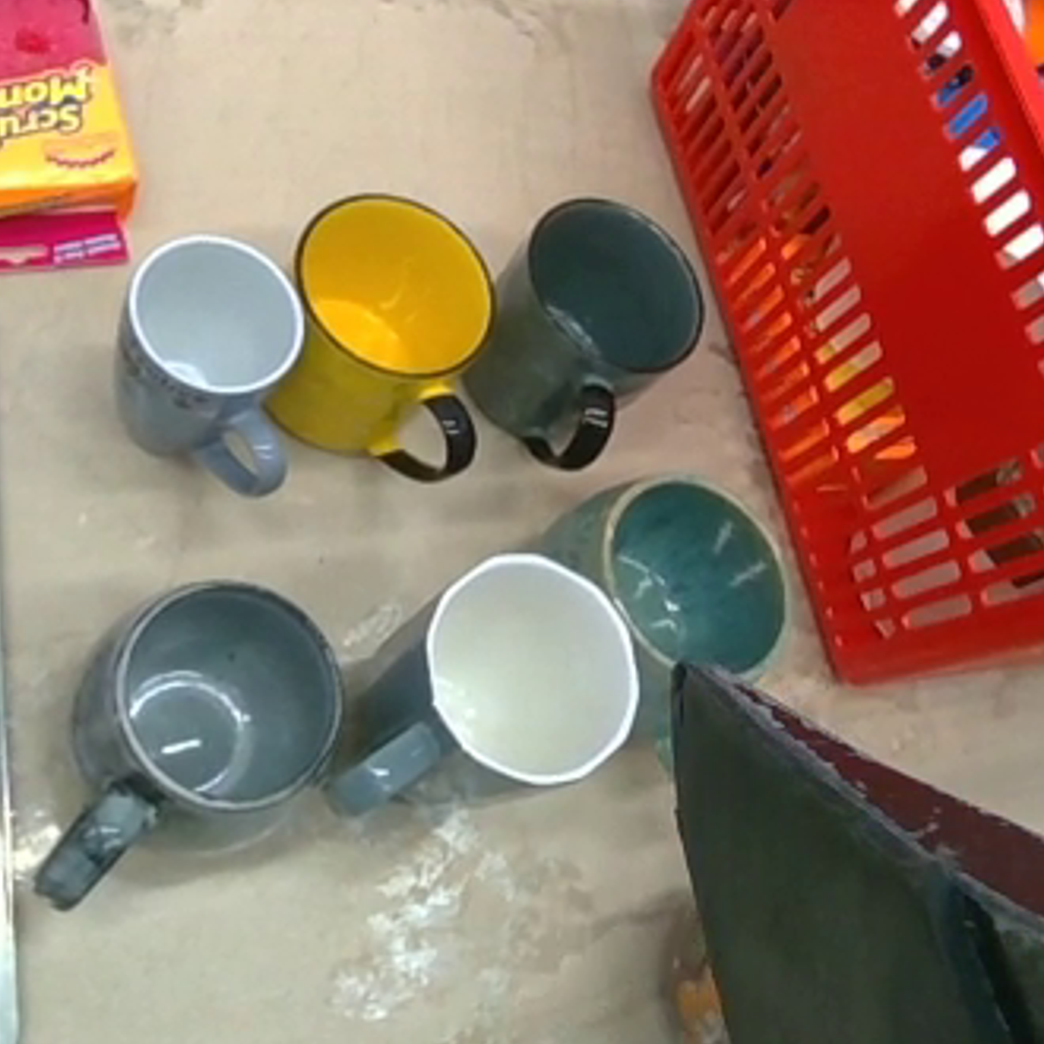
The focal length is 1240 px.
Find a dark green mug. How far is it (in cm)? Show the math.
Position in the image: (596, 298)
Endpoints: (495, 420), (662, 235)
Apparent size = sqrt((662 - 495)**2 + (420 - 235)**2) = 249 px
True size ~ 11.7 cm
Depth = focal length * true size / apparent size = 1240 * 11.7 / 249 = 58.3 cm
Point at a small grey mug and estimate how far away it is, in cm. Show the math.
Position in the image: (210, 333)
Endpoints: (195, 457), (222, 240)
Apparent size = sqrt((222 - 195)**2 + (457 - 240)**2) = 219 px
True size ~ 9.0 cm
Depth = focal length * true size / apparent size = 1240 * 9.0 / 219 = 51.0 cm
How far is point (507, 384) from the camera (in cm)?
58.2
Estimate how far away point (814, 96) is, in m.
0.59
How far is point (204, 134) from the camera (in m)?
0.62
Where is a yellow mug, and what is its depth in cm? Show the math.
Position in the image: (393, 283)
Endpoints: (367, 454), (411, 205)
Apparent size = sqrt((411 - 367)**2 + (454 - 205)**2) = 253 px
True size ~ 11.1 cm
Depth = focal length * true size / apparent size = 1240 * 11.1 / 253 = 54.4 cm
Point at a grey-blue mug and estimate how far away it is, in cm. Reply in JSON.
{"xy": [210, 694], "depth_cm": 50.1}
